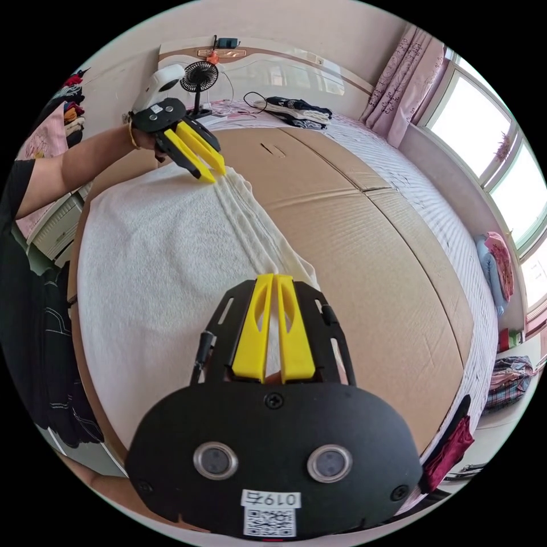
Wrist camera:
Any idea how far the surface at (368, 273) is from the surface at (168, 388)? about 48 cm
Work out how far the surface at (377, 176) is from the camera's viewpoint. about 66 cm
The surface at (168, 388) and the surface at (368, 273): which of them is farther from the lens? the surface at (368, 273)
What is the depth separation between the surface at (216, 290) and the surface at (407, 302), the farther of the two? about 9 cm
Is the surface at (193, 185) nearer the camera than the surface at (178, 259), or is it the reverse? the surface at (178, 259)
Please estimate how far the surface at (216, 290) lies from the surface at (193, 185). about 30 cm
Distance, the surface at (178, 259) to the surface at (407, 302)? about 56 cm
